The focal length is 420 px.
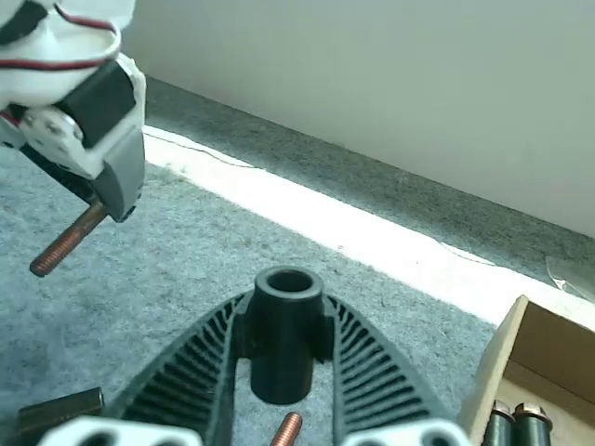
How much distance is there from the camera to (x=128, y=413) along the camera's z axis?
0.076 metres

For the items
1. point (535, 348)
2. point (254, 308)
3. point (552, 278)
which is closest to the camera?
point (254, 308)

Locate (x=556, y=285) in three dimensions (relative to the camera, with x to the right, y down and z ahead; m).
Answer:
(0.207, 0.052, 0.352)

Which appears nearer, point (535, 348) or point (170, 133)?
point (535, 348)

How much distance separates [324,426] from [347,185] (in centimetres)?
25.8

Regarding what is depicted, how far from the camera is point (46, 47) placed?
0.495 ft

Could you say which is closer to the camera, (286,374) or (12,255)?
(286,374)

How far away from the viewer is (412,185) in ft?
1.494

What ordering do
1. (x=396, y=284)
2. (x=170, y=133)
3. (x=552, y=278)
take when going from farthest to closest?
(x=170, y=133) > (x=552, y=278) > (x=396, y=284)

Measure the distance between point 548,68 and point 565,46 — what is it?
0.81 inches

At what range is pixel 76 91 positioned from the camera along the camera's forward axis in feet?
0.496

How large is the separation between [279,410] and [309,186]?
237mm

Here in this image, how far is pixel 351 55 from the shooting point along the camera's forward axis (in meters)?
0.450

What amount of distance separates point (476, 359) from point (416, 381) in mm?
214

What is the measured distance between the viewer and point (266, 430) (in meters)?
0.216

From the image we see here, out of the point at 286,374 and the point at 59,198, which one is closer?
the point at 286,374

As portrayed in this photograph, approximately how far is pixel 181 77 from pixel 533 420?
0.544 meters

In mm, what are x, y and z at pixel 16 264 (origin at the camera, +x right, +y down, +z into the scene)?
(-193, 27, 277)

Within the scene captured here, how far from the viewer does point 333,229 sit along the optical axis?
0.366 meters

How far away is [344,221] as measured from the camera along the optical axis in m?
0.380

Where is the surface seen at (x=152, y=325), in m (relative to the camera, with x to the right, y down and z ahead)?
(-0.094, 0.062, 0.256)

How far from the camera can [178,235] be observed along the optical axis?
0.326m

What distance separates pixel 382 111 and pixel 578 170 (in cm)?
20.1
